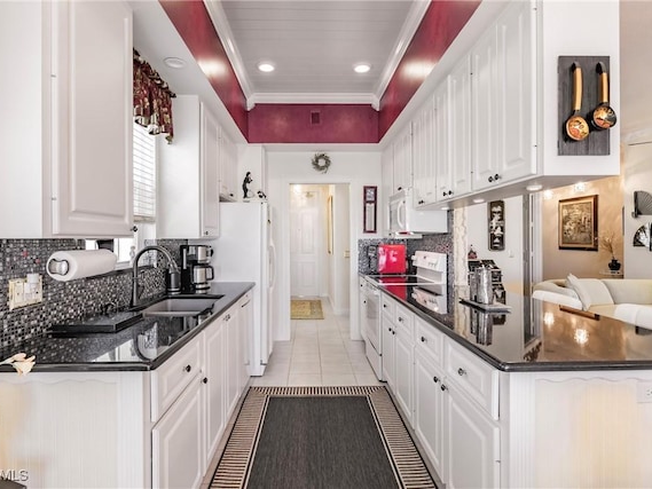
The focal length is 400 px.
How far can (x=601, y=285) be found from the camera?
4366 mm

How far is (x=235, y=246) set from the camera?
12.5ft

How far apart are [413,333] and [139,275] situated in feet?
6.09

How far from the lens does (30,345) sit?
1513mm

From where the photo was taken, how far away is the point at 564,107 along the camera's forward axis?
170cm

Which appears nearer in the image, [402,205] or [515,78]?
[515,78]

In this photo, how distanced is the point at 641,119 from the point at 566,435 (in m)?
5.74

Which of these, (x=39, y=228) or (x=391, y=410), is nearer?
(x=39, y=228)

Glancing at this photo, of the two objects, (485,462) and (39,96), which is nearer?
(39,96)

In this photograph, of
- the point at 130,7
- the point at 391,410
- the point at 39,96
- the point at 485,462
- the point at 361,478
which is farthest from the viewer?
the point at 391,410

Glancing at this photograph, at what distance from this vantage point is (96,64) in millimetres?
1517

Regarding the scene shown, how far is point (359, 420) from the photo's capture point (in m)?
2.86

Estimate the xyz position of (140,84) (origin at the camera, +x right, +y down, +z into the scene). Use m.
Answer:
(-1.04, -0.90, 2.19)

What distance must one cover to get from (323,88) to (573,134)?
3293mm

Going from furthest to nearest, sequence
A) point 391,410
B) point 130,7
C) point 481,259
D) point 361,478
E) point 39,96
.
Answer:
point 481,259, point 391,410, point 361,478, point 130,7, point 39,96

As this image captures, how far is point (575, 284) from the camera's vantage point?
13.6ft

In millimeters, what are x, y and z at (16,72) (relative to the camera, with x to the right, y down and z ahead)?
(-996, -553, 1251)

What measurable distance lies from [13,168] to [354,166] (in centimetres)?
426

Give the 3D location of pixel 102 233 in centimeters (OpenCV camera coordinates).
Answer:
(-90, -5, 158)

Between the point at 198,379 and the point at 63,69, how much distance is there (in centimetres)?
145

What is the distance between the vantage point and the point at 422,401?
7.61ft

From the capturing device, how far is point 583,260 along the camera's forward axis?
718 cm

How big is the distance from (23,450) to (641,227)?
7.10 meters
